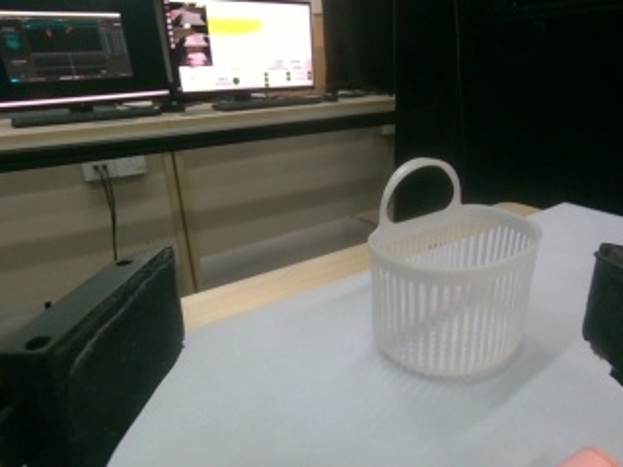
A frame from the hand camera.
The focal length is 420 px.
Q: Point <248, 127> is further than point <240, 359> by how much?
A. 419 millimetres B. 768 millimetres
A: B
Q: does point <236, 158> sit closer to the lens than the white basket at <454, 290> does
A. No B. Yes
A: A
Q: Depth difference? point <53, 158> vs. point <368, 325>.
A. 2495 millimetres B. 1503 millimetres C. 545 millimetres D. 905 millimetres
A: C
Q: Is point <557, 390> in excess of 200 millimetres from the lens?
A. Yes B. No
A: A
